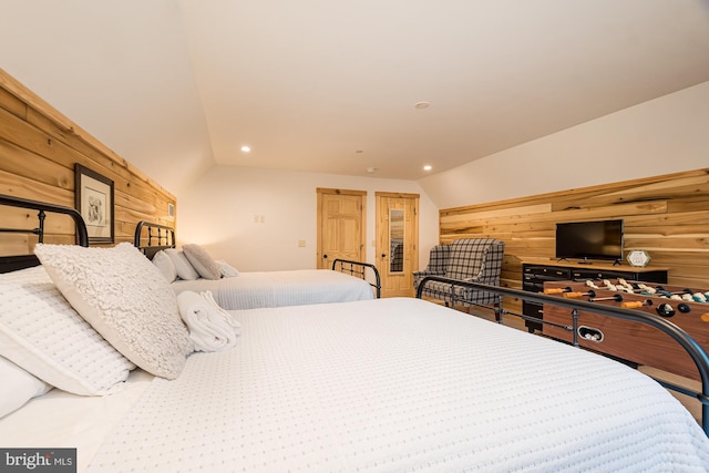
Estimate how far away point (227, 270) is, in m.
3.169
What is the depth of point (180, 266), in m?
2.692
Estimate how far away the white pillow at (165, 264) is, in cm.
241.6
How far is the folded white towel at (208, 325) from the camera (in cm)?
116.7
